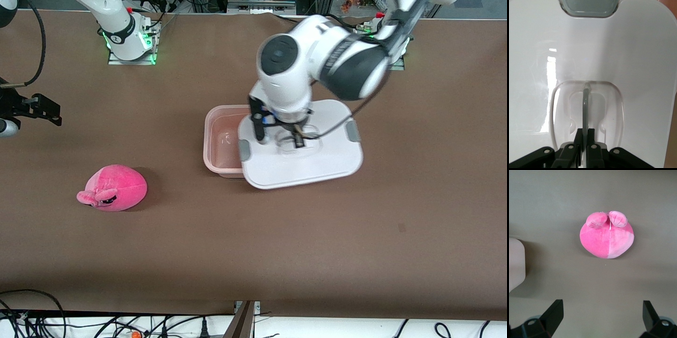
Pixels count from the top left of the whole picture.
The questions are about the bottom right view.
The forward distance from the fingertips along the gripper's axis to the tub near (513, 264) is 30.0 cm.
The up/down offset of the toy near (606, 238) from the tool axis, in the gripper frame, is 7.9 cm up.
The left/right gap between the gripper fingers and the tub near (513, 264) measures 33.1 cm to the left.
